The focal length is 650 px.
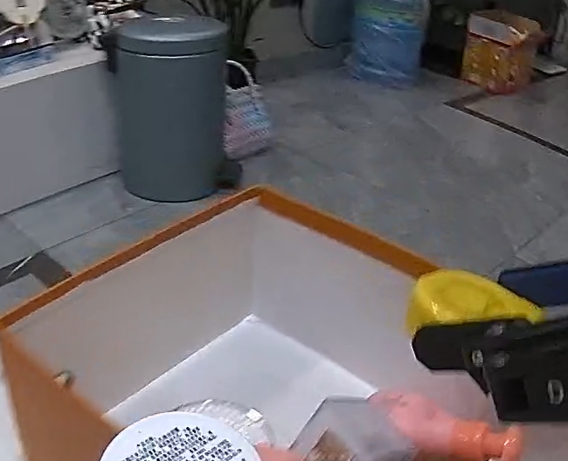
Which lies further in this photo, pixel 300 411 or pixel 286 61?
pixel 286 61

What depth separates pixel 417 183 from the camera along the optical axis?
5.593 feet

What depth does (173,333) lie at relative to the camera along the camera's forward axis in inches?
17.07

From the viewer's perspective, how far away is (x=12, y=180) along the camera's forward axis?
138.9 centimetres

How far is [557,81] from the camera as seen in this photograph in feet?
9.350

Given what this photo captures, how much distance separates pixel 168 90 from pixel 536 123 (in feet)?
4.901

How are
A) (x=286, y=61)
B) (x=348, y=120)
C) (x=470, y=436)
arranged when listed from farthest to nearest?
(x=286, y=61), (x=348, y=120), (x=470, y=436)

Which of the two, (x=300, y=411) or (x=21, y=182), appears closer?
(x=300, y=411)

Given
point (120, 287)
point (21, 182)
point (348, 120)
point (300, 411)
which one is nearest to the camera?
point (120, 287)

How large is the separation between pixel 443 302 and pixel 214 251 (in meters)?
0.218

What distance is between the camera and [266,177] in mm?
1653

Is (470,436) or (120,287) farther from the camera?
(120,287)

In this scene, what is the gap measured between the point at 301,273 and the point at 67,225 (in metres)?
1.056

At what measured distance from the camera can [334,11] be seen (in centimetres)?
241.2

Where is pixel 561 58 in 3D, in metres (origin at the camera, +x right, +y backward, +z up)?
(1.506, -3.224, 0.966)

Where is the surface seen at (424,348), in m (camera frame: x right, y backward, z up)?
(0.052, -0.232, -0.042)

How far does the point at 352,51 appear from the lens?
2437 millimetres

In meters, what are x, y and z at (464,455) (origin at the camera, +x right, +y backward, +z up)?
(0.103, -0.339, -0.120)

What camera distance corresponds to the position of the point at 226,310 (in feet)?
1.562

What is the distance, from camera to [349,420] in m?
0.332

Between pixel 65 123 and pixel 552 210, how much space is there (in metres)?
1.254

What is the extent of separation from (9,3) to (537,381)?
1508 mm

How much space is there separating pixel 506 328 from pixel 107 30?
1421 mm
